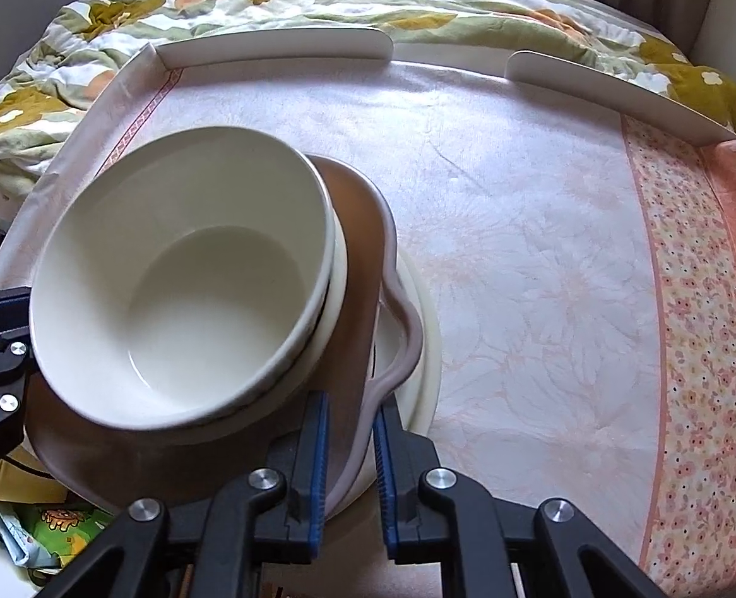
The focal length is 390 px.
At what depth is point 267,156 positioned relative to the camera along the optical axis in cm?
12.8

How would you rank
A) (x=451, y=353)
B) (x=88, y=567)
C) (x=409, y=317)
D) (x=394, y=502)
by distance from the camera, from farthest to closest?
(x=451, y=353)
(x=409, y=317)
(x=394, y=502)
(x=88, y=567)

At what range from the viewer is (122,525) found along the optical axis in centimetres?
5.7

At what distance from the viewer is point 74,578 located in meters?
0.040

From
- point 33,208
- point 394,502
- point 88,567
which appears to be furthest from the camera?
point 33,208

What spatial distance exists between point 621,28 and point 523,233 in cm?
93.1

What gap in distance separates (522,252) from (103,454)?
0.757ft

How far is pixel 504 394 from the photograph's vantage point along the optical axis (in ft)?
0.599

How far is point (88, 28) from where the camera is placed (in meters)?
0.661

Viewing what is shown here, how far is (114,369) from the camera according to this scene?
4.65 inches

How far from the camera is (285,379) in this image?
4.11 inches

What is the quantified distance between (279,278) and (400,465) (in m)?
0.079

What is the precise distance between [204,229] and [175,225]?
1.3 centimetres

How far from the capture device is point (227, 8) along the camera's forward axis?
0.725 m

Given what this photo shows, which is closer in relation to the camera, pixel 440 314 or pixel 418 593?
pixel 418 593

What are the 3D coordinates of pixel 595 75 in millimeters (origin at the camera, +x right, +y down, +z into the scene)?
(200, -193, 252)

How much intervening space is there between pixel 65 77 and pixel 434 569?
1.093 m

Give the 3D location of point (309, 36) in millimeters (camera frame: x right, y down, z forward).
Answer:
(-49, -236, 287)

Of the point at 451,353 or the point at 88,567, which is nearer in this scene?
the point at 88,567

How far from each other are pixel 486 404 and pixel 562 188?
0.156 metres

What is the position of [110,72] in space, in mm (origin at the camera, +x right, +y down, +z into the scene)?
(-580, -524, 627)

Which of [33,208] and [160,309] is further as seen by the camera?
[33,208]

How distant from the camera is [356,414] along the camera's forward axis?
105 millimetres
